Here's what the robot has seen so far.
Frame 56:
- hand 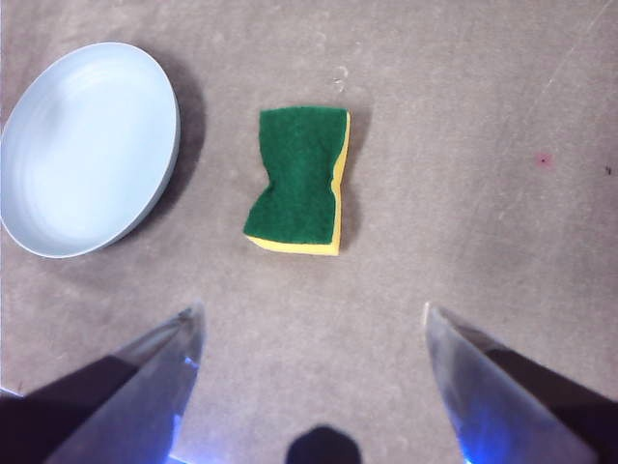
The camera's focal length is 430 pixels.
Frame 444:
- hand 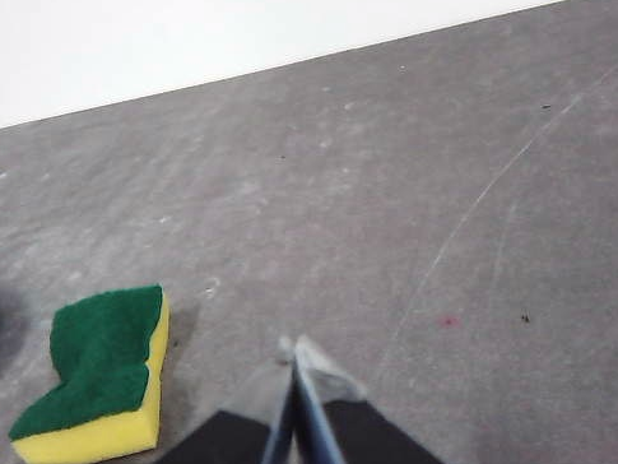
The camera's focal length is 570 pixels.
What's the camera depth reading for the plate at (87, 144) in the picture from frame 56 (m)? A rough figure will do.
Roughly 0.41 m
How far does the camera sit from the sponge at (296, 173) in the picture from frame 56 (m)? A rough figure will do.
Roughly 0.30 m
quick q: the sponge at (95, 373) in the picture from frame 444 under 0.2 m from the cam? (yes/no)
No
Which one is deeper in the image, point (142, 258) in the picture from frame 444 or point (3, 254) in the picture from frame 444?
Point (3, 254) in the picture from frame 444
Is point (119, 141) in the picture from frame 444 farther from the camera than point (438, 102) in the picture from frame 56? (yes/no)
Yes
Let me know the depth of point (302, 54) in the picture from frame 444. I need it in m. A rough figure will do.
Roughly 0.76 m
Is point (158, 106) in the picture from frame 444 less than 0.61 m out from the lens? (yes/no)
No
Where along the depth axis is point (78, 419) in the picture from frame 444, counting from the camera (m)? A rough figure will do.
Roughly 0.26 m
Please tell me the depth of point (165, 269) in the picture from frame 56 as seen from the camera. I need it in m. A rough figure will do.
Roughly 0.36 m
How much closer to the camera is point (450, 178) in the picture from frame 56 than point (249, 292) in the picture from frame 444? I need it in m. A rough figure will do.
0.06 m
